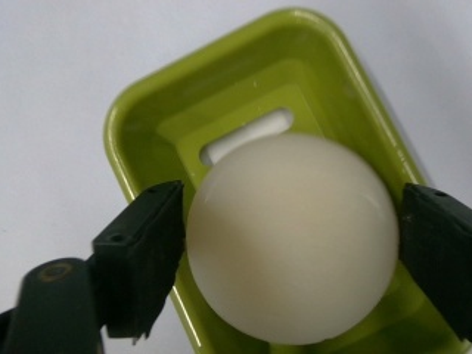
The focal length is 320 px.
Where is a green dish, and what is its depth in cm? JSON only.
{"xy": [282, 64], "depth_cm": 12.8}
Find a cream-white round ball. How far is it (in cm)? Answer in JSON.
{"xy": [292, 230], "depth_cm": 9.5}
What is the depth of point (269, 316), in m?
0.095
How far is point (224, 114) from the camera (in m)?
0.135
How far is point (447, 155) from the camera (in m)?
0.134
